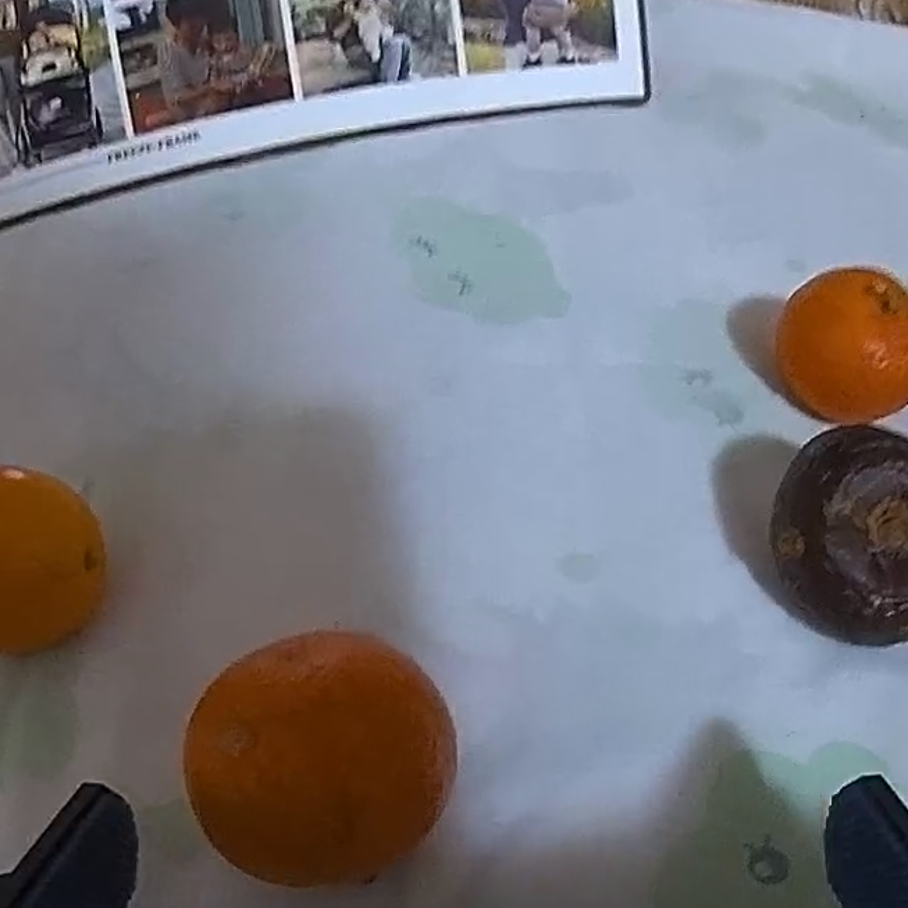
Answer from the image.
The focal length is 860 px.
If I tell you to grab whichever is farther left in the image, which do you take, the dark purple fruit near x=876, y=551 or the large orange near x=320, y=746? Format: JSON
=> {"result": "the large orange"}
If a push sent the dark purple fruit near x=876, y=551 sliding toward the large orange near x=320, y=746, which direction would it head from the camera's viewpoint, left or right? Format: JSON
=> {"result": "left"}
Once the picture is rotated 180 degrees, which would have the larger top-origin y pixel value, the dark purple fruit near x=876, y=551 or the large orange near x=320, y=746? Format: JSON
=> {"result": "the dark purple fruit"}
